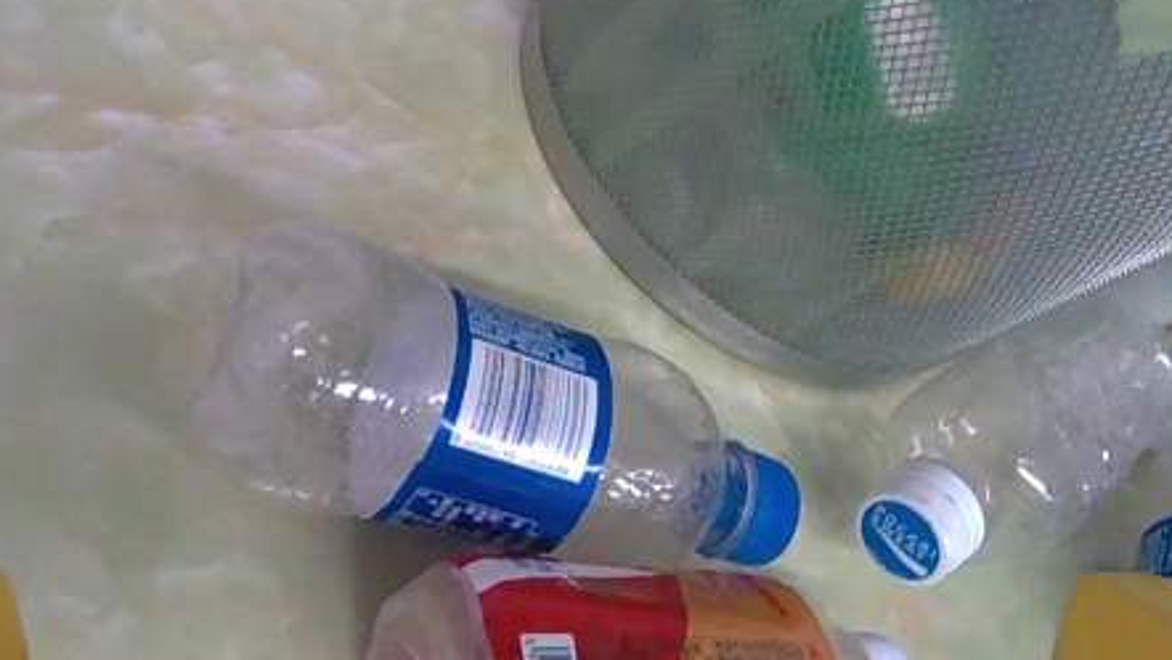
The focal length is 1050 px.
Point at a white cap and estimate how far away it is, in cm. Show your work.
Pixel: (924, 526)
Edges: (881, 565), (964, 483)
Size in the image = sqrt((964 - 881)^2 + (565 - 483)^2) = 117 px
Actual size ≈ 3.4 cm
Distance = focal length * actual size / size in the image = 1050 * 3.4 / 117 = 30.5 cm
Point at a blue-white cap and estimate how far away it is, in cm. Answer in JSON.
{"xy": [757, 515], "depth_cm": 26.8}
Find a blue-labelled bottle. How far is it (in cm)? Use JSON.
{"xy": [380, 393], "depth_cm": 21.6}
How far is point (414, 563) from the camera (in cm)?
25.7
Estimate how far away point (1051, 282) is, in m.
0.31
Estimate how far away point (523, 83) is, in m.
0.37
